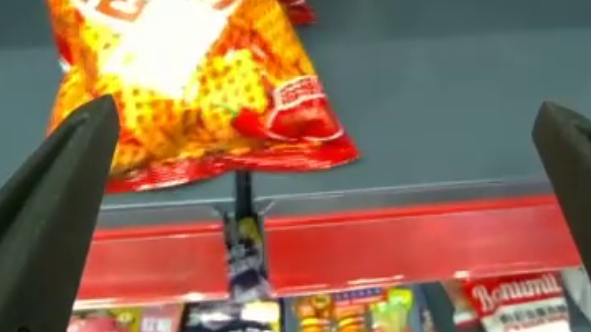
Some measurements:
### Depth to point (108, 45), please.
21.2 centimetres.

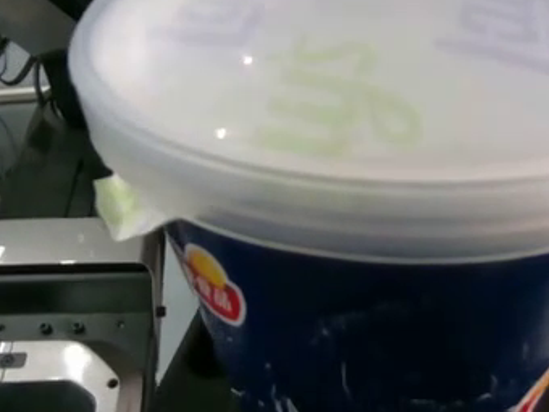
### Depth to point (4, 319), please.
43.1 centimetres.

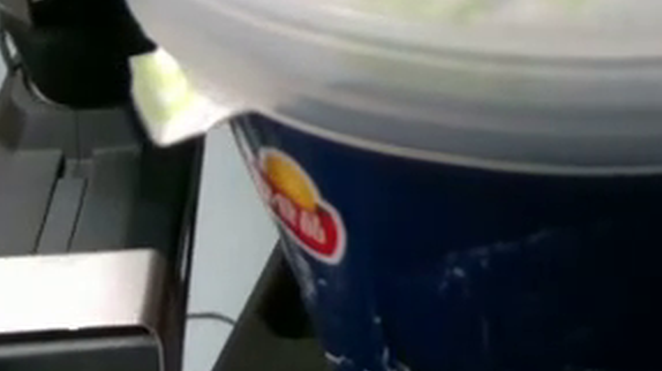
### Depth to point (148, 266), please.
46.3 centimetres.

